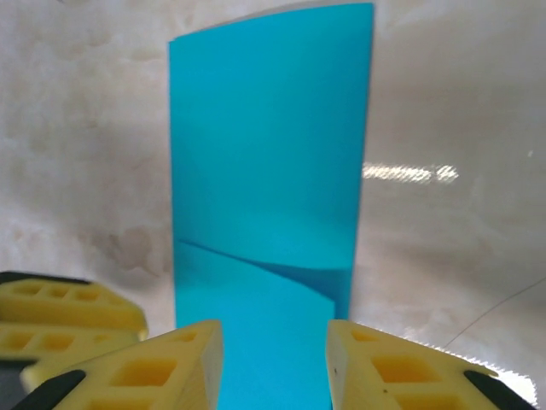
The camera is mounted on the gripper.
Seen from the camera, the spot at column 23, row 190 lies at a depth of twenty-five centimetres.
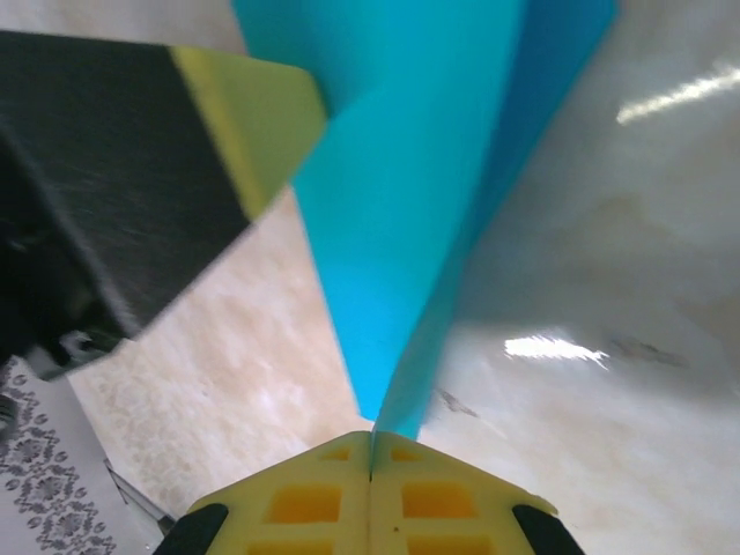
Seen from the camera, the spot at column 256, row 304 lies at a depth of eighteen centimetres.
